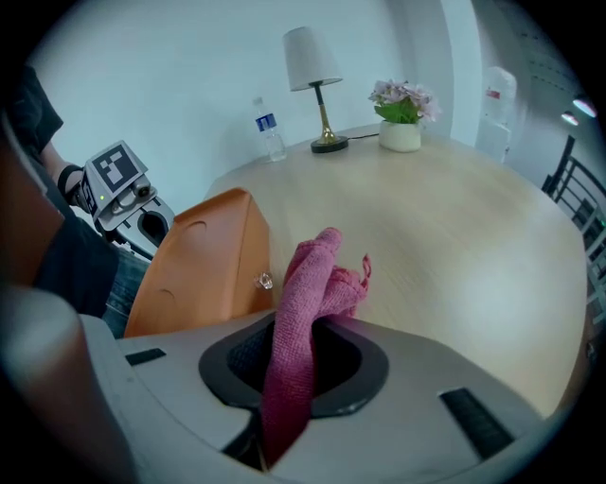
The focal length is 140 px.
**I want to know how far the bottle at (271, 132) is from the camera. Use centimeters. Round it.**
41 cm

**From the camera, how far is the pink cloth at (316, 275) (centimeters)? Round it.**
8 cm

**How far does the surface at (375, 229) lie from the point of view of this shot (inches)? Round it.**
7 in

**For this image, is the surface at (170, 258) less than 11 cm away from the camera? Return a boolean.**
False

